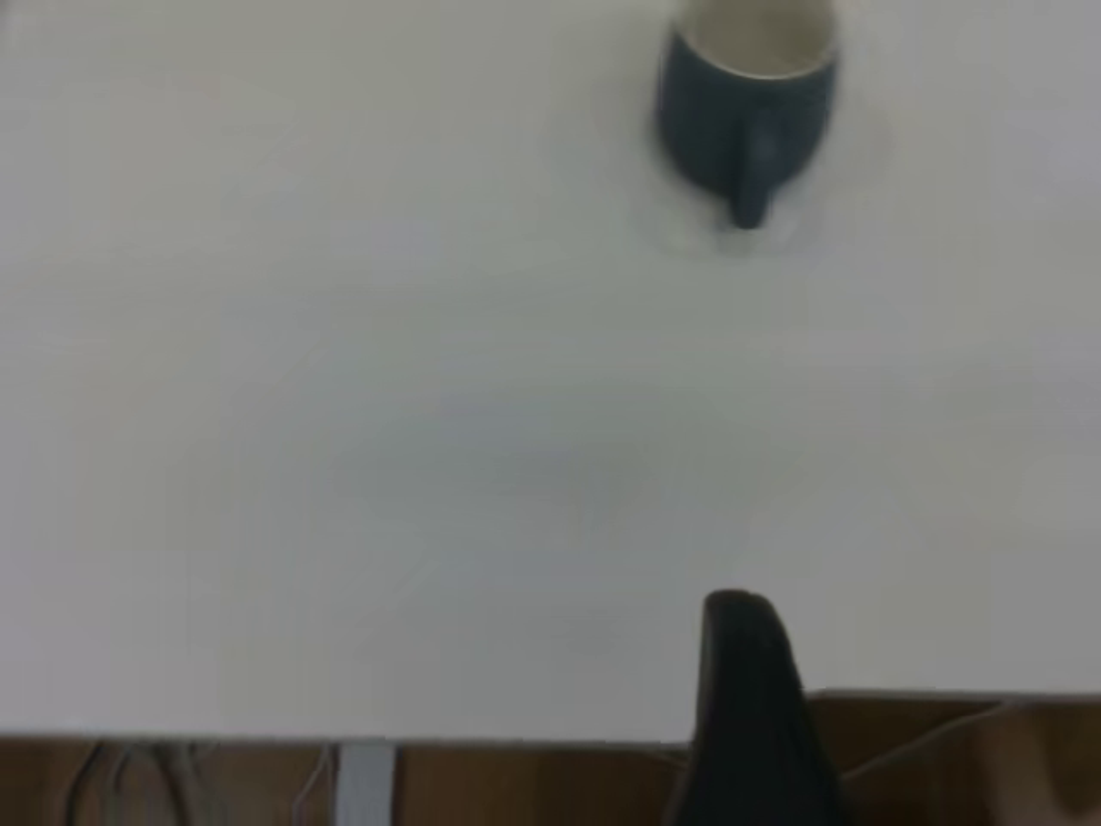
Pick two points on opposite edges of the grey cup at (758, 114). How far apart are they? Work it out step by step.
True size ≈ 9.1 cm
Edges: (654, 114), (830, 114)
Size in the image = 830 - 654 = 176 px
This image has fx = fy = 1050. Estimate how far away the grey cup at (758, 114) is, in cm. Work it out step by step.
Distance = focal length * true size / size in the image = 1050 * 9.1 / 176 = 54.3 cm
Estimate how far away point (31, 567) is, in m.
0.488
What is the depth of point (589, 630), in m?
0.477
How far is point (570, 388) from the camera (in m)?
0.529
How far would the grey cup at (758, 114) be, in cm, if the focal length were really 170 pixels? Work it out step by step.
Distance = focal length * true size / size in the image = 170 * 9.1 / 176 = 8.8 cm
